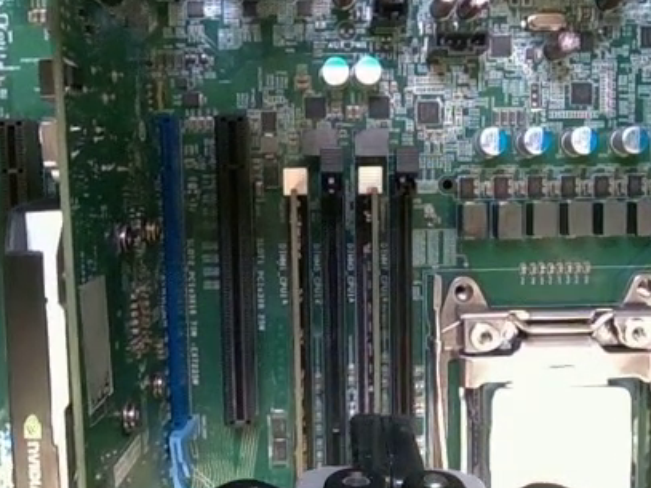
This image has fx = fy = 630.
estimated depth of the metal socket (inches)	7
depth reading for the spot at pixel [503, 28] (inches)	7
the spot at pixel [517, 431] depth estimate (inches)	7
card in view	Yes
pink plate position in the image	No pink plate in this image
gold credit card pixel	Not in view
